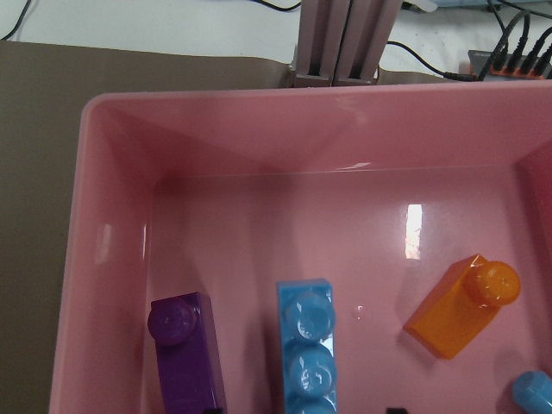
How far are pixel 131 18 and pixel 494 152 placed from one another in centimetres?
44.5

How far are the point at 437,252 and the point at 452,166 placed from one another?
7.3cm

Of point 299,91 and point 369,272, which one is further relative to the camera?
point 369,272

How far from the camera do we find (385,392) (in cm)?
27.3

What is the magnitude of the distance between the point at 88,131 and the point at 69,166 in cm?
12.8

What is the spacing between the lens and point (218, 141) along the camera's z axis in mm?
271

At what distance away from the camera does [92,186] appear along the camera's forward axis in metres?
0.216

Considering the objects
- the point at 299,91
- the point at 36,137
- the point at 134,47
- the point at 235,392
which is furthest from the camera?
the point at 134,47

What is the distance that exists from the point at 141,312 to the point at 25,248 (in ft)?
0.356

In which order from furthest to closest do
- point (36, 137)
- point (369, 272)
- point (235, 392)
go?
point (36, 137) > point (369, 272) > point (235, 392)

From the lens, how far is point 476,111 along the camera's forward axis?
0.255 metres

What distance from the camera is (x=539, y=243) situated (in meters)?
0.304

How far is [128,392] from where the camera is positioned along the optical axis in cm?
25.2

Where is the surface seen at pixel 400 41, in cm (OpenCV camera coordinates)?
(15.3, -20.6, 49.3)

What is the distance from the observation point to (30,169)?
0.325 metres

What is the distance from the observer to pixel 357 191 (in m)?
0.316

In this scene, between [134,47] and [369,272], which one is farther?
[134,47]

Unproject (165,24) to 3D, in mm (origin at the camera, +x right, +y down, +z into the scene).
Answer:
(-139, -231, 500)

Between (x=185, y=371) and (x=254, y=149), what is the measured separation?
0.151 metres

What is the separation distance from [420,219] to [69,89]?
1.029 feet

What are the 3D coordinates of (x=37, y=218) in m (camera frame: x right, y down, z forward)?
(-0.187, 0.007, 0.313)

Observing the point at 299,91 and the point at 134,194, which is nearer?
the point at 299,91

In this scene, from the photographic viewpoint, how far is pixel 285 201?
31.4 centimetres
